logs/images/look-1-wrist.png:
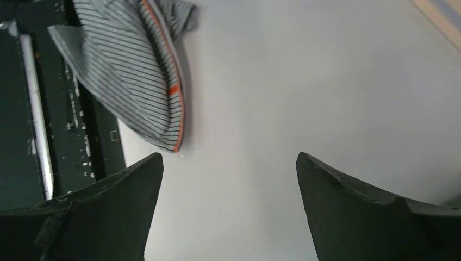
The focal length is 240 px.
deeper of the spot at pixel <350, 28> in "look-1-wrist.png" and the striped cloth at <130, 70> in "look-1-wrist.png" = The spot at pixel <350, 28> in "look-1-wrist.png".
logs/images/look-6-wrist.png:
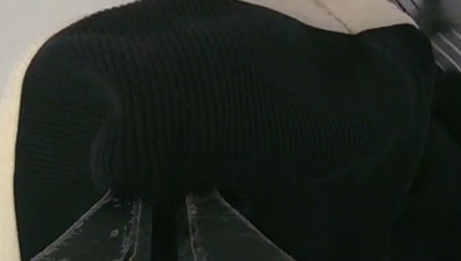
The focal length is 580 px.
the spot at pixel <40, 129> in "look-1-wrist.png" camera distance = 291mm.
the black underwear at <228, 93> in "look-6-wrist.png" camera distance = 121mm.
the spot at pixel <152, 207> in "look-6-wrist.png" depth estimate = 102mm.
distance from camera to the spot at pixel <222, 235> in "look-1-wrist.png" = 295mm.
